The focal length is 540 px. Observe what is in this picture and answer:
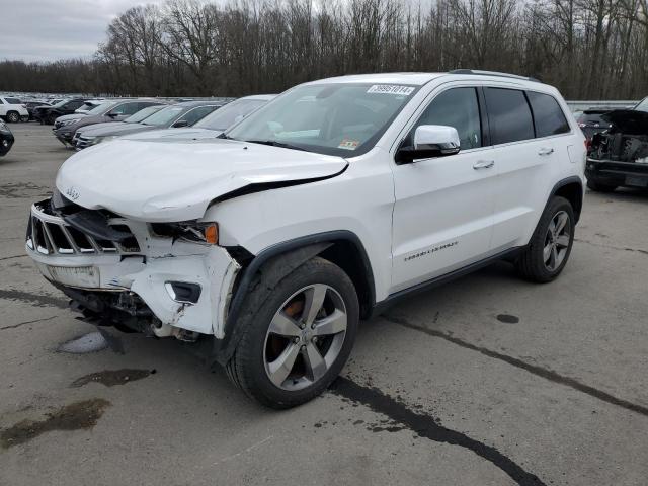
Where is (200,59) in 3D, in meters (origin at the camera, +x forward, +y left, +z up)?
(58.69, 13.40, 20.01)

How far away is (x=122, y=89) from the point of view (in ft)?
204

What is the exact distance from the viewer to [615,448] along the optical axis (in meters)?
2.74

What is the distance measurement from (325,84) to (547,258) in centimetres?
265

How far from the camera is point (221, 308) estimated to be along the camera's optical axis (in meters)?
2.55

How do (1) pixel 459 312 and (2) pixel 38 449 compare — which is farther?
(1) pixel 459 312

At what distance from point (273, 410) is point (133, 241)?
3.95 feet

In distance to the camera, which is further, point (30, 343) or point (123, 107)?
point (123, 107)

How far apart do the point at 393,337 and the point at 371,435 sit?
4.01ft

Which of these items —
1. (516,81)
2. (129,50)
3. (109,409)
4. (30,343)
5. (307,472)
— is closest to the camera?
(307,472)

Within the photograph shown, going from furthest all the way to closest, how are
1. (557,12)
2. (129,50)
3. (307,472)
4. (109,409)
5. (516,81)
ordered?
1. (129,50)
2. (557,12)
3. (516,81)
4. (109,409)
5. (307,472)

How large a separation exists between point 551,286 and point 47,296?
15.2 feet

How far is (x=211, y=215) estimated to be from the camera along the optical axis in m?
2.57

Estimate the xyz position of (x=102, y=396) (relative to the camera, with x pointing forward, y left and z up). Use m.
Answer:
(3.17, 1.30, -0.90)

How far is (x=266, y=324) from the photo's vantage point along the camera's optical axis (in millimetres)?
2723

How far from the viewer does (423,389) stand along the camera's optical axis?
3.28m

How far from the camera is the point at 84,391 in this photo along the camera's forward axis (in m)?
3.22

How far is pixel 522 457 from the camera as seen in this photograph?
105 inches

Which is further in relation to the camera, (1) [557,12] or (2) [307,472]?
(1) [557,12]

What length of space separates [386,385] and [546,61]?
33.4 meters

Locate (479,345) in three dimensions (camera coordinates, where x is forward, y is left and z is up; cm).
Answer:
(387, -112, -74)

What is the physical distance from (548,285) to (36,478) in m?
4.44

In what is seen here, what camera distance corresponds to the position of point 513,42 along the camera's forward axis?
3228cm
